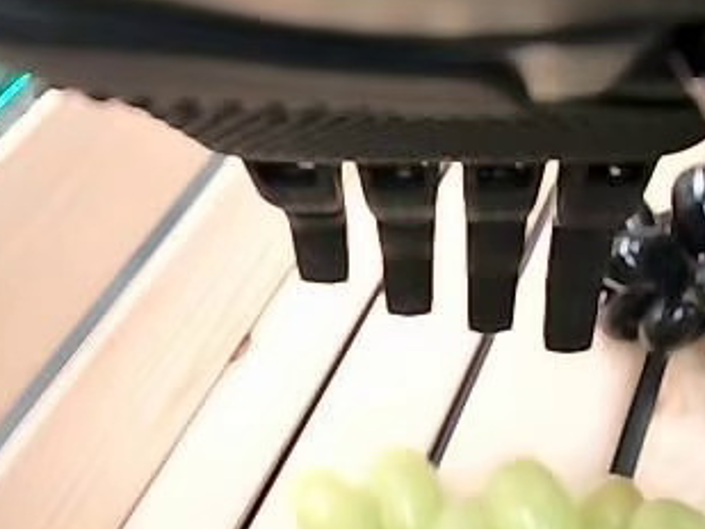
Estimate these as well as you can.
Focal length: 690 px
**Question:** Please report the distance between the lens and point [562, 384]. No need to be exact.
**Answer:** 9 in

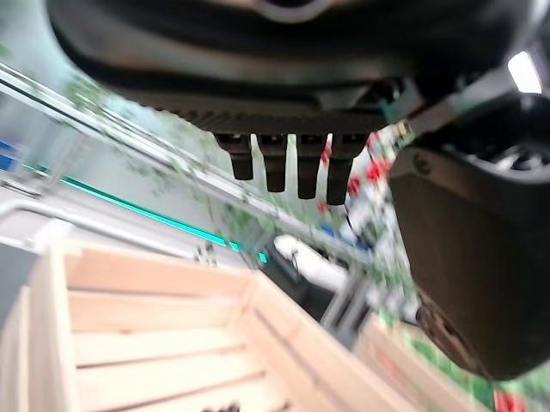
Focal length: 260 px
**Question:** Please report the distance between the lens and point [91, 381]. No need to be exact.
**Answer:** 11 in

